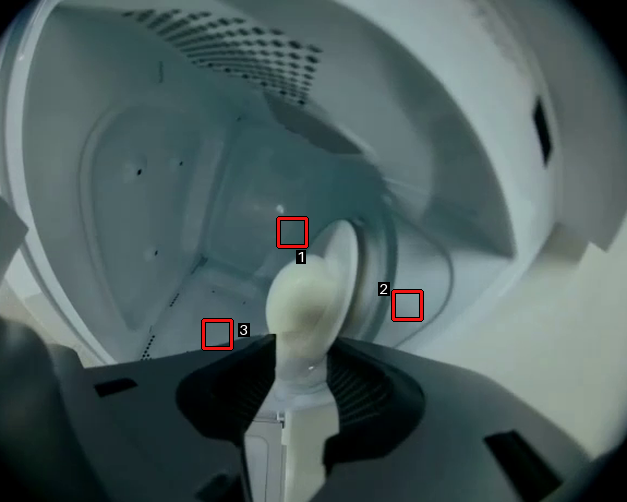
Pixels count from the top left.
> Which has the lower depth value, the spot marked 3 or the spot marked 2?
the spot marked 2
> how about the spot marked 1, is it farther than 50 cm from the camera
no
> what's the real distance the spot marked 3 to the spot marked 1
21.6 cm
